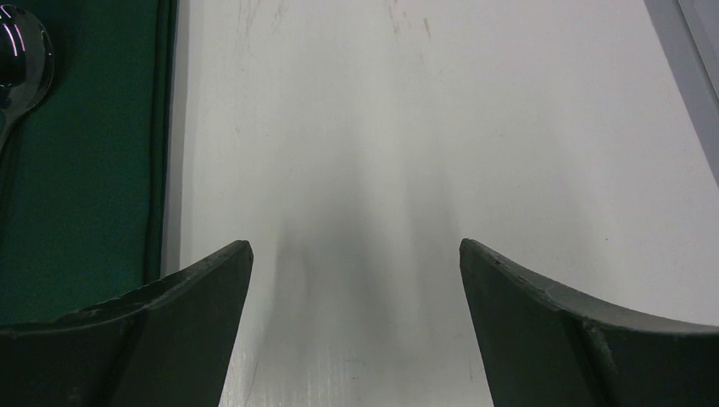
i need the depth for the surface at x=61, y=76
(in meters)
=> About 0.194 meters.
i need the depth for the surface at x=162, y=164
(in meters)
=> About 0.184 meters.
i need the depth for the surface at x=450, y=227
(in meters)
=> About 0.189 meters.
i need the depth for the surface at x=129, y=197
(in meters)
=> About 0.175 meters.
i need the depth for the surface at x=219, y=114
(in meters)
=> About 0.201 meters.
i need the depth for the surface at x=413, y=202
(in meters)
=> About 0.192 meters.
